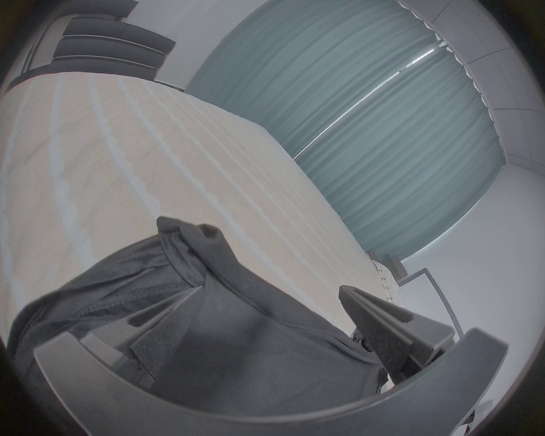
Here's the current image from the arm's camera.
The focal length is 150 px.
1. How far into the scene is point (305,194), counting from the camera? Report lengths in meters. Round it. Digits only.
0.64
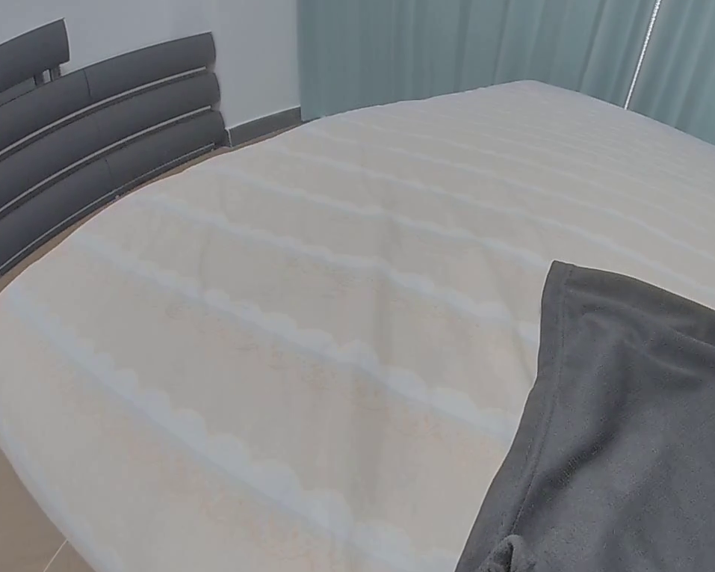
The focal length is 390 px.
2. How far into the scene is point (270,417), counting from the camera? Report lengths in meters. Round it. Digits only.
0.19
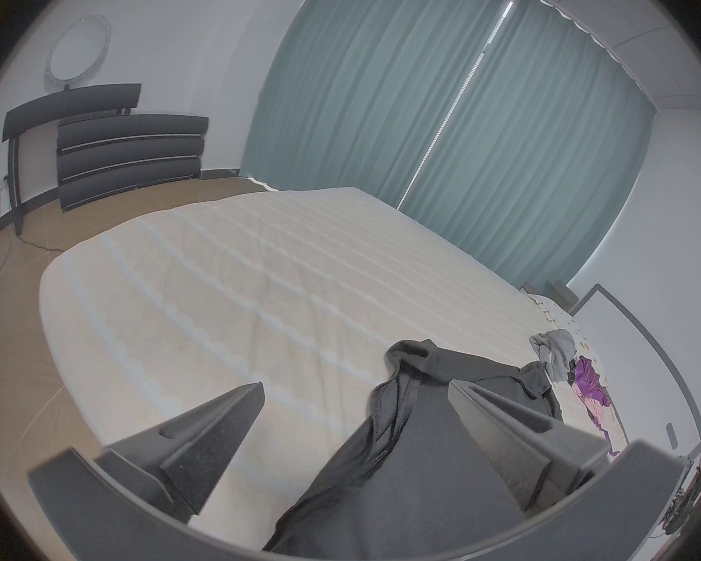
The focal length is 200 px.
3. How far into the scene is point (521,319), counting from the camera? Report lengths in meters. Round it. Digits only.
0.71
